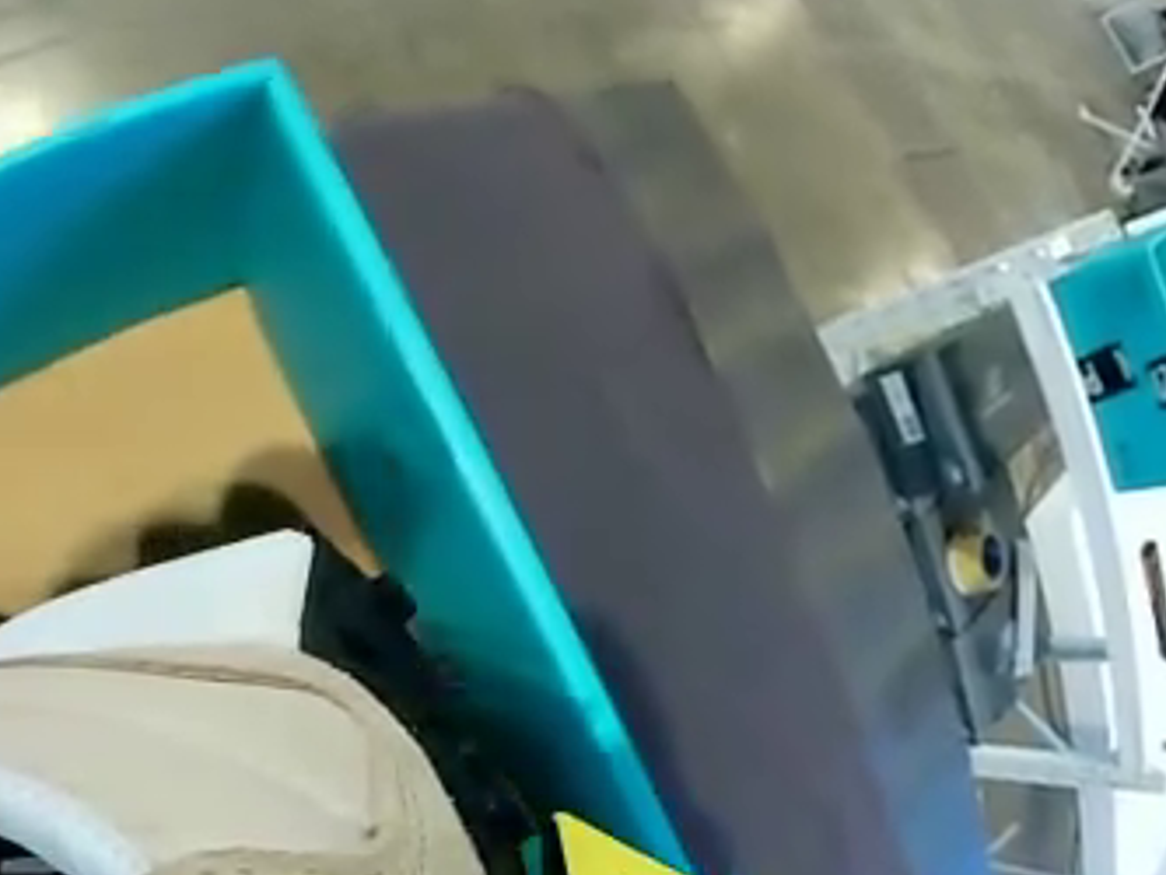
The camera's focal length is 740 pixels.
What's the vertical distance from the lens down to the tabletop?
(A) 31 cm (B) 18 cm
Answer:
(A)
